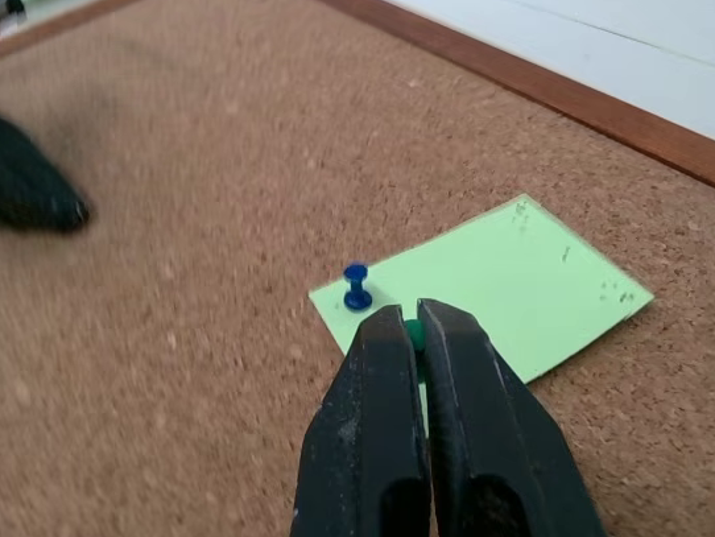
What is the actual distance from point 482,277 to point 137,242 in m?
0.109

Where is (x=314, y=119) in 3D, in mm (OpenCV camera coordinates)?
(-16, -57, 198)

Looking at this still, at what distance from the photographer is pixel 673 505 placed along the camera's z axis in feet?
0.341

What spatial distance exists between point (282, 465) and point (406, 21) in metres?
0.197

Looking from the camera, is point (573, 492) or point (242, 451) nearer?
point (573, 492)

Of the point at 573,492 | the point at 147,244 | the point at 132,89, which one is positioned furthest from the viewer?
the point at 132,89

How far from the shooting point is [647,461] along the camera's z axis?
0.110m

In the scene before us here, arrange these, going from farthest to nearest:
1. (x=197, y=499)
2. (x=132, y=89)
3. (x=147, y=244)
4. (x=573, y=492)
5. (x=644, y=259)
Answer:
1. (x=132, y=89)
2. (x=147, y=244)
3. (x=644, y=259)
4. (x=197, y=499)
5. (x=573, y=492)

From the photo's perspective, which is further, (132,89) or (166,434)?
(132,89)

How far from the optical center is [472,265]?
0.482ft

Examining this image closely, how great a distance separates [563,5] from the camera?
0.251 m

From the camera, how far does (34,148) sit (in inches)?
6.82

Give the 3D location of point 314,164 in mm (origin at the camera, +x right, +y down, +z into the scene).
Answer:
(-15, -36, 181)

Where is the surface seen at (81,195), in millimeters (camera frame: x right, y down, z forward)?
(-99, -26, 186)

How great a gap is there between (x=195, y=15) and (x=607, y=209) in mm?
227

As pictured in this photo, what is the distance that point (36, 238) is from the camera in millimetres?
175

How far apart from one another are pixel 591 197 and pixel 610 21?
5.21 inches

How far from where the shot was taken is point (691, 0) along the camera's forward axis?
0.243 meters

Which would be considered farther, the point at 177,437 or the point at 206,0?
the point at 206,0

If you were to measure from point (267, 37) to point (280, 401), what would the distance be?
185 millimetres

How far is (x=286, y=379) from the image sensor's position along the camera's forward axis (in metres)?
0.131

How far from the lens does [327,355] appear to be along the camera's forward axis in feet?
0.440

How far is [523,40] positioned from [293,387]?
195 mm
